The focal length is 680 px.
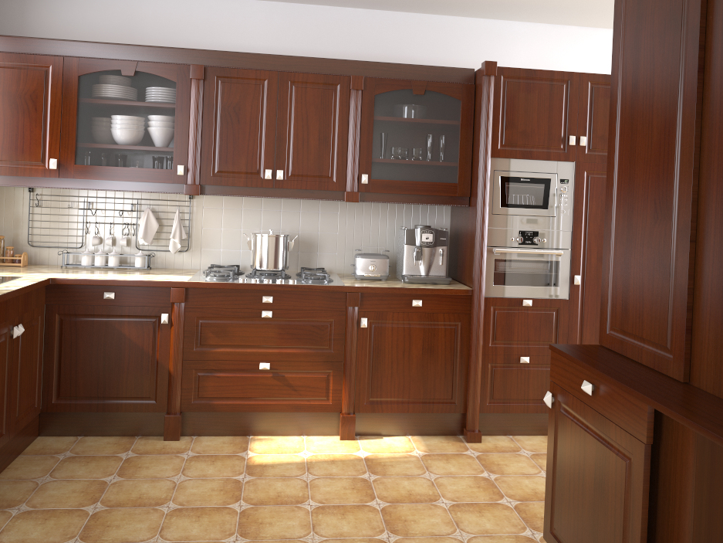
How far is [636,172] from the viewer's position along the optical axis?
212 centimetres

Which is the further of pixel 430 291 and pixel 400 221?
pixel 400 221

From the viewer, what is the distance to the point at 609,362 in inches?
83.0

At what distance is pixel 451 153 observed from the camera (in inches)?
148

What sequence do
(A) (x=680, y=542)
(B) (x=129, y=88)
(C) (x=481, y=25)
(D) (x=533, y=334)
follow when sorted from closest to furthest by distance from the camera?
1. (A) (x=680, y=542)
2. (B) (x=129, y=88)
3. (D) (x=533, y=334)
4. (C) (x=481, y=25)

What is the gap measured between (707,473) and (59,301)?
9.80 ft

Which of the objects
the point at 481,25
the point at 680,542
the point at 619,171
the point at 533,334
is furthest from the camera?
the point at 481,25

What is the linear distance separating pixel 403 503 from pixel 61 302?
1.94m

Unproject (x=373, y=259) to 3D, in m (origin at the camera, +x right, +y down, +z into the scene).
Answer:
(0.07, -0.07, 3.88)

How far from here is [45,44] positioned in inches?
137

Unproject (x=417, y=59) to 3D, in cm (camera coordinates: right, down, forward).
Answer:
(34, -131, 414)

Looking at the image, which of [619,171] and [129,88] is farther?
[129,88]

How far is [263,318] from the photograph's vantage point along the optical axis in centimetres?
362

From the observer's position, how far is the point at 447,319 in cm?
373

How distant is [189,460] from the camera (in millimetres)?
3333

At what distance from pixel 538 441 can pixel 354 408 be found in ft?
3.35

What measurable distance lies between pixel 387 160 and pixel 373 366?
3.67 feet

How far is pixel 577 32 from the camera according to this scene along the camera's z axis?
4234 millimetres

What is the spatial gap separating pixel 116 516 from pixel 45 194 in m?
2.05

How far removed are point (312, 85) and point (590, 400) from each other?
230 cm

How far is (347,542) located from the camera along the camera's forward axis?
2619mm

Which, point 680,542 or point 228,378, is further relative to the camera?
point 228,378

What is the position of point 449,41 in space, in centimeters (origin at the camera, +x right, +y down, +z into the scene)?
(55, -144, 415)
